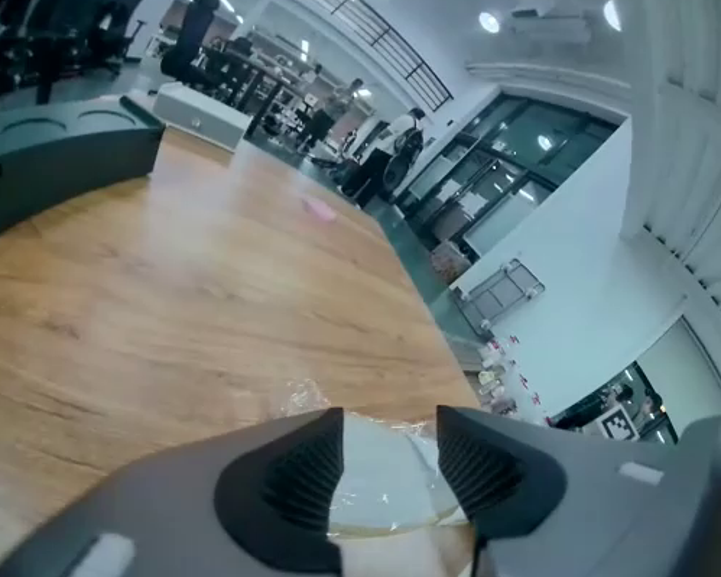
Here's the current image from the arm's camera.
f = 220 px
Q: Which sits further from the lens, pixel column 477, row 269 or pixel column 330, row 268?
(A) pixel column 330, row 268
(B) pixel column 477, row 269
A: B
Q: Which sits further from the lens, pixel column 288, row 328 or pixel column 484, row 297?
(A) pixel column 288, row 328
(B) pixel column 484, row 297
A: B
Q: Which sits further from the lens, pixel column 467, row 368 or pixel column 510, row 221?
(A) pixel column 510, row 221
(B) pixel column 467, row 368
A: A
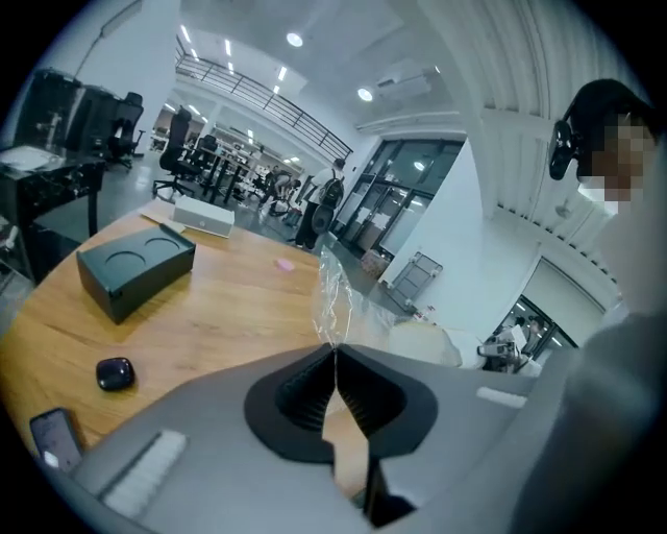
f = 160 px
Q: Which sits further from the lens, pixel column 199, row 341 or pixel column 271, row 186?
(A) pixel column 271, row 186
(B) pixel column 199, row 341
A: A
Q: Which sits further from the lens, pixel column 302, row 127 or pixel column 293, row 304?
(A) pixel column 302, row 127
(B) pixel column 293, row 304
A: A
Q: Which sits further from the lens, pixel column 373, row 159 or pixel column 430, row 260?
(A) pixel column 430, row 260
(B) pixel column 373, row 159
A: B
